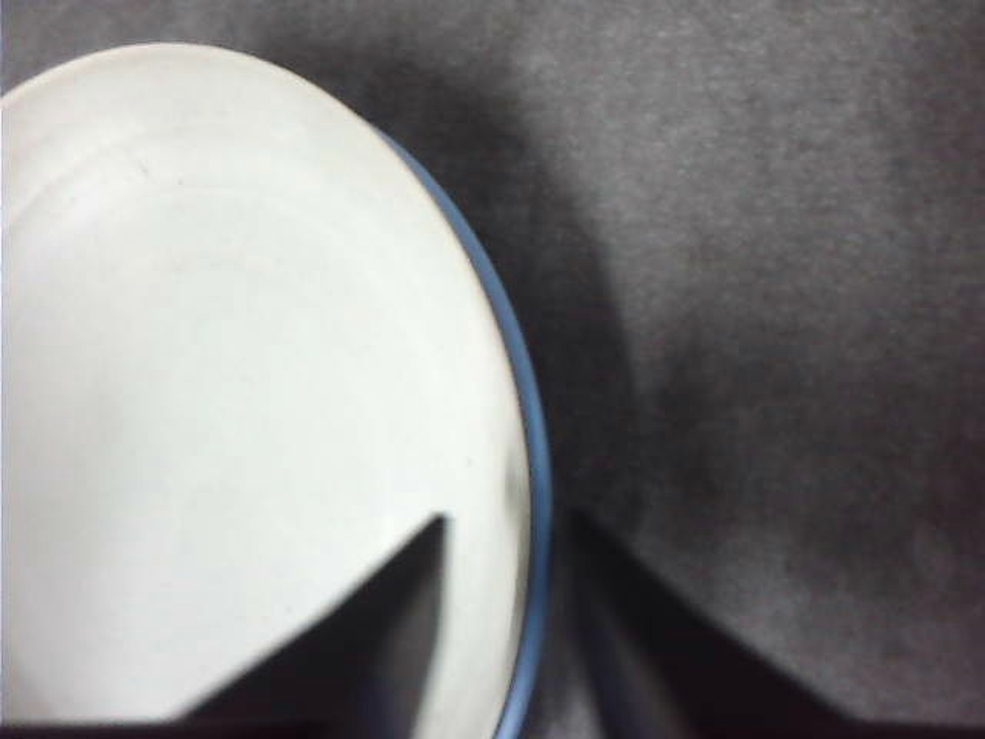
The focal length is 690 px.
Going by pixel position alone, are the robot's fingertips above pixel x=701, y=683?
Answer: yes
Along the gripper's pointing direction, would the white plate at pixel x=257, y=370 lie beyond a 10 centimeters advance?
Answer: no
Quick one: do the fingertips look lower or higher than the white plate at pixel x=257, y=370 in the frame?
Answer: lower
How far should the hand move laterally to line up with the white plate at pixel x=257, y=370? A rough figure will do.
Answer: 6 centimeters to the left
